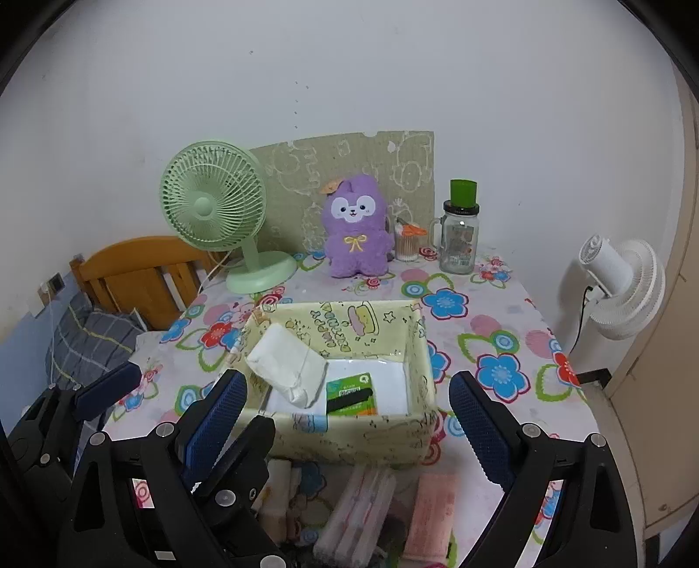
<question>With pixel x growing to the right, is the x of the purple plush minus the x of the green fan positive or negative?</question>
<answer>positive</answer>
<question>Slicing the image top to bottom at a point between the purple plush and the green fan, would the purple plush be in the left or right half?</question>
<answer>right</answer>
<question>Answer true or false: the white soft packet located at (280, 358) would be the shorter one if set beside the purple plush.</question>
<answer>true</answer>
<question>If the photo is trimmed a little at a time from the top, which of the purple plush or the white soft packet located at (280, 358) gets cut off first?</question>
<answer>the purple plush</answer>
<question>Which is less likely to get stuck when fed through a small hole, the white soft packet located at (280, 358) or the purple plush?</question>
<answer>the white soft packet</answer>
